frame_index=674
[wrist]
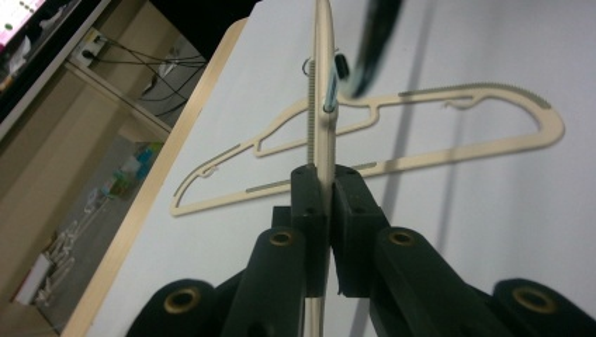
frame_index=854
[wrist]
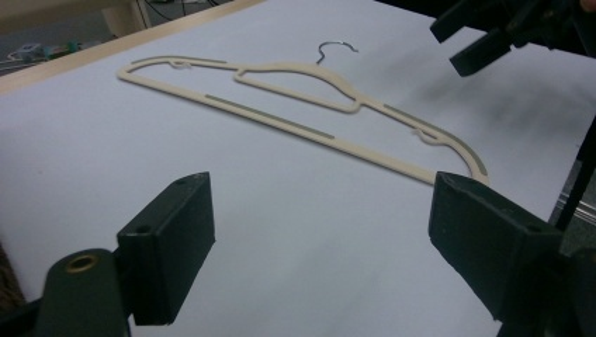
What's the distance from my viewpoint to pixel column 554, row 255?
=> 6.4cm
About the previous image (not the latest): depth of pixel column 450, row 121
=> 26.7cm
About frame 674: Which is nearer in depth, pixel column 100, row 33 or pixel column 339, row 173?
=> pixel column 339, row 173
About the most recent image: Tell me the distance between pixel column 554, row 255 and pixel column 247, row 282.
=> 16.9cm
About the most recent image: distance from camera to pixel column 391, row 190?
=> 25.3cm
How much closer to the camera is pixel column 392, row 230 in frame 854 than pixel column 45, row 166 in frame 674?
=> 105.9cm
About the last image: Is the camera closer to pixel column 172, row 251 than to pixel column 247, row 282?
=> yes
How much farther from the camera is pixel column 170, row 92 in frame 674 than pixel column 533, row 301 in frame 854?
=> 196.0cm
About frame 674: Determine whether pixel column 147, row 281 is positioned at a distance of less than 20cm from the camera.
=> no
